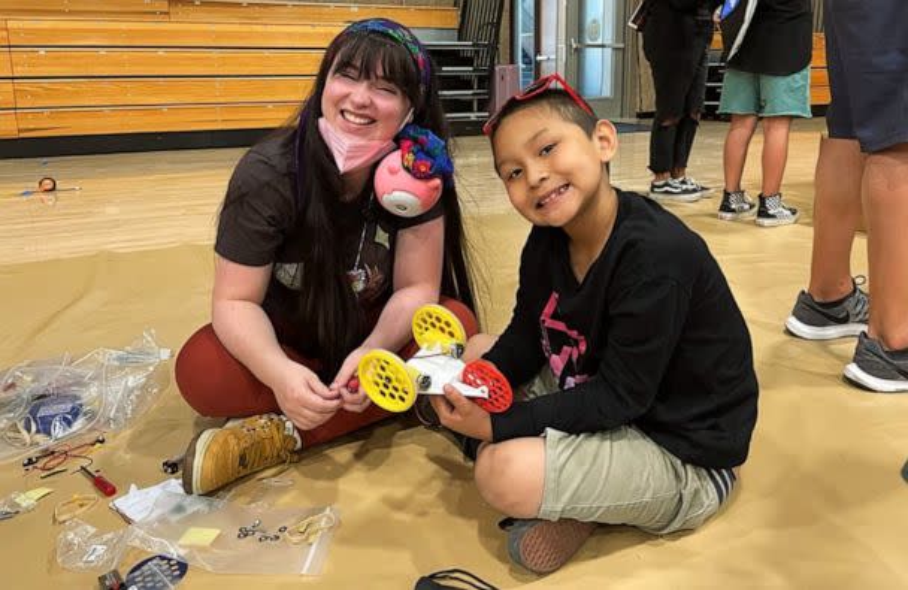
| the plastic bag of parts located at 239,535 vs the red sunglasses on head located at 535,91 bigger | the plastic bag of parts |
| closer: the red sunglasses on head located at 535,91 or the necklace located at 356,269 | the red sunglasses on head |
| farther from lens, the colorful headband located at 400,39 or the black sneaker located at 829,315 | the black sneaker |
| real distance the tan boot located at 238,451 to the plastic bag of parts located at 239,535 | 0.16 m |
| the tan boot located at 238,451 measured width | 0.08 m |
